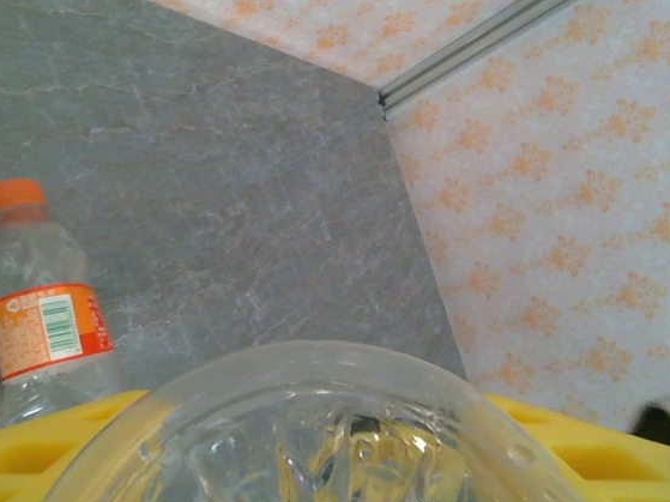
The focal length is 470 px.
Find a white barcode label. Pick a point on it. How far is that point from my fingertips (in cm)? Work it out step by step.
Where the fingertips would meet: pixel (309, 413), depth ≈ 9.4 cm
White barcode label: pixel (58, 313), depth ≈ 24.5 cm
Ahead = object depth - fingertip depth = 24.5 - 9.4 = 15.1 cm
Right of the fingertips ≈ -12.9 cm
Down from the fingertips ≈ 0.4 cm
Total distance = √(ahead² + right² + down²) = √(15.1² + (-12.9)² + 0.4²) = 19.9 cm
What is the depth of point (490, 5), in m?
0.648
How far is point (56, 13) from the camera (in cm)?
37.1
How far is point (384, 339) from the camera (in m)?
0.542
